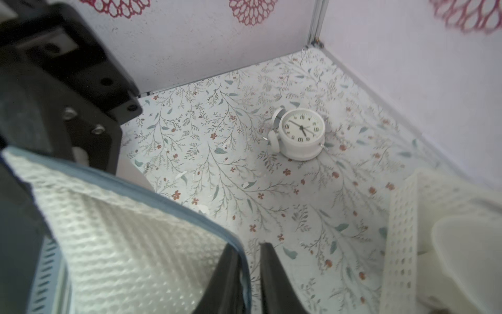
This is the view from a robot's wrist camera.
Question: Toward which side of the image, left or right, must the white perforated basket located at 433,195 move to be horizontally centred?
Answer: Left.

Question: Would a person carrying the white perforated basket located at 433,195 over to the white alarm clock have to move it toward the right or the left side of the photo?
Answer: Left.

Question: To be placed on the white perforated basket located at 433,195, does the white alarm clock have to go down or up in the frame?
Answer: Down.

